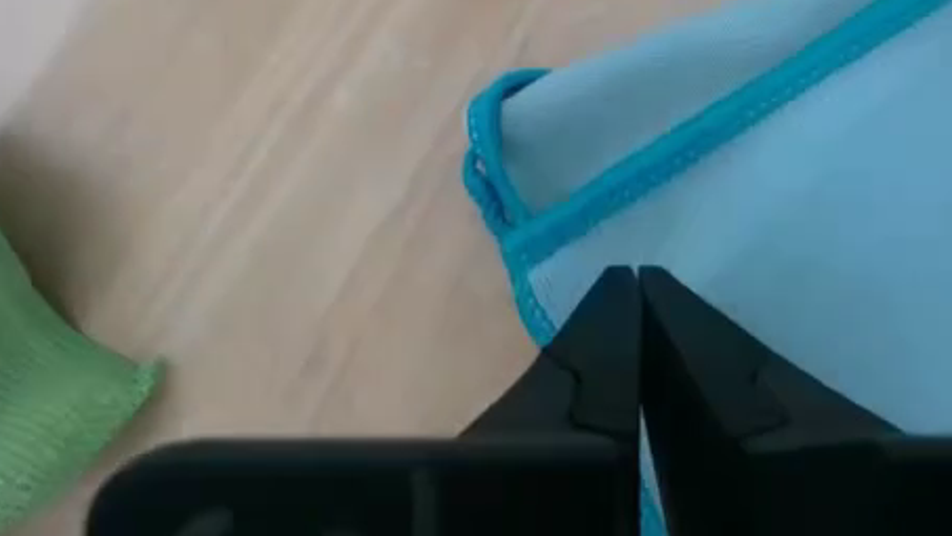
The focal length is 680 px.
Compared with the jaws, the green weave is off to the left.
Compared with the jaws, the cloth at (913, 152) is off to the right.
The forward distance from the fingertips along the gripper's axis to the green weave is 0.4 in.
The fingertips would draw level with the cloth at (913, 152) after a forward move of 0.8 in.
